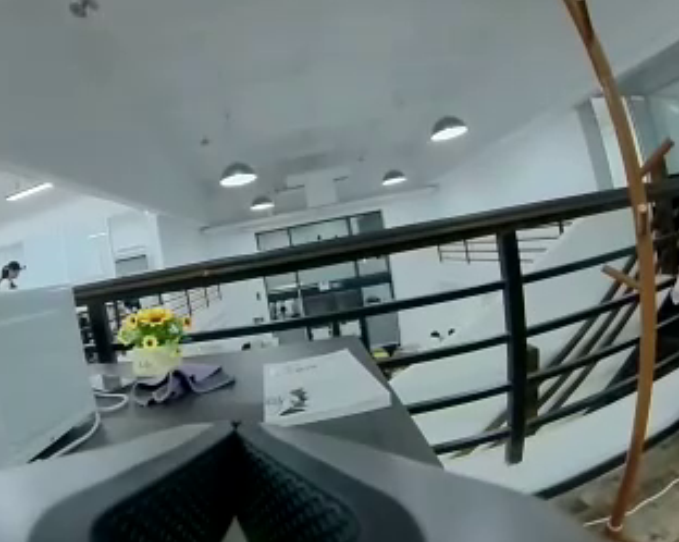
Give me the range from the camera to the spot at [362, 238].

Approximately 100.6 cm.

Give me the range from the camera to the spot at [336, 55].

Approximately 350.5 cm.

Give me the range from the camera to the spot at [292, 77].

Approximately 366.2 cm.

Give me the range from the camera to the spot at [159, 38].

Approximately 241.8 cm.

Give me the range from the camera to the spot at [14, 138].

Approximately 164.9 cm.

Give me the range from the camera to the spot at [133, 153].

Approximately 345.8 cm.

